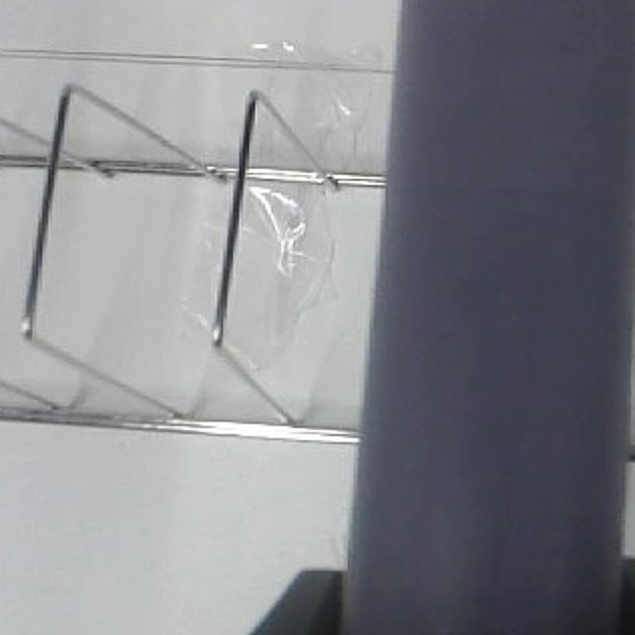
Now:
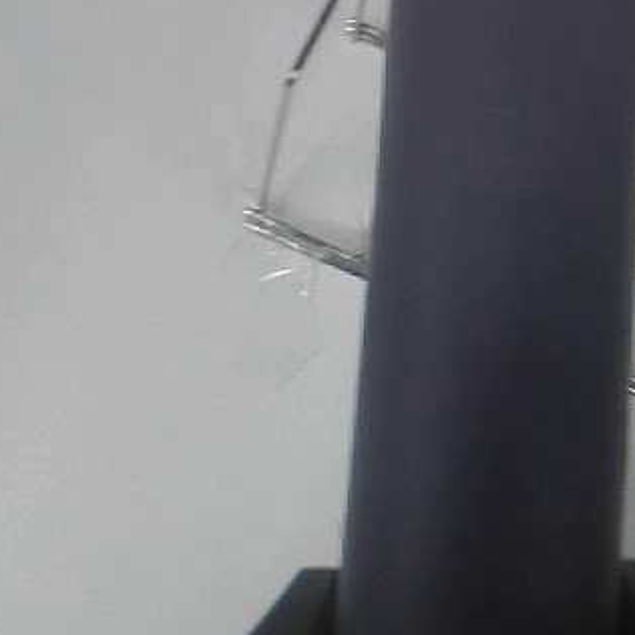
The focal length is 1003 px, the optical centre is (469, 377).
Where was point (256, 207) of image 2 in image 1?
out of view
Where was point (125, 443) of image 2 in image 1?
out of view
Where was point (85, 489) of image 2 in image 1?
out of view
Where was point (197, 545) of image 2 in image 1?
out of view
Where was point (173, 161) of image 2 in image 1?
out of view
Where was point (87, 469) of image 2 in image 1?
out of view
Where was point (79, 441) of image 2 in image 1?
out of view
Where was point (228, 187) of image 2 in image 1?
out of view
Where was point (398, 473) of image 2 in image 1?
moved
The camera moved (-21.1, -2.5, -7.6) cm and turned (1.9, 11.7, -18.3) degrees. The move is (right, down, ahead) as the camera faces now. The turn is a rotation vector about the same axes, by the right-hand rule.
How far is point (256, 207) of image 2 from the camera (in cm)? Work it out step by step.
Same point in image 1: out of view, so can't triangulate
Estimated depth ≈ 35.7 cm
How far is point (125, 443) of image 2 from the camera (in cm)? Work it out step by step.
Same point in image 1: out of view, so can't triangulate
Estimated depth ≈ 33.6 cm
